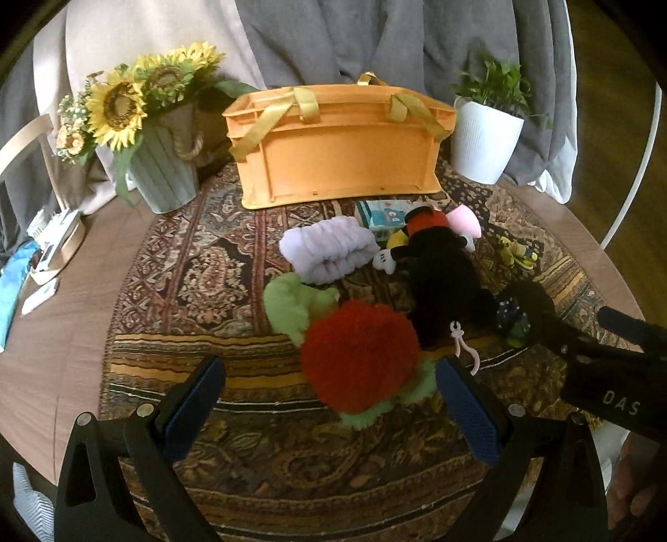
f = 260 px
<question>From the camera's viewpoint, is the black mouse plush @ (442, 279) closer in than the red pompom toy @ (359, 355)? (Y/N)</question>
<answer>N</answer>
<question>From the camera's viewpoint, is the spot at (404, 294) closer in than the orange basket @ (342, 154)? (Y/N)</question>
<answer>Y</answer>
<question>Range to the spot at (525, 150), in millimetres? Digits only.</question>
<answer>373</answer>
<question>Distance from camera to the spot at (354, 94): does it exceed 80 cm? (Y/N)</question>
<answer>N</answer>
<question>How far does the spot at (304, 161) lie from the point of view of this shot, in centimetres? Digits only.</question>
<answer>29.5</answer>
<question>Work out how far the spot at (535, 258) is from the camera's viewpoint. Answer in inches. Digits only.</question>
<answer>9.7</answer>
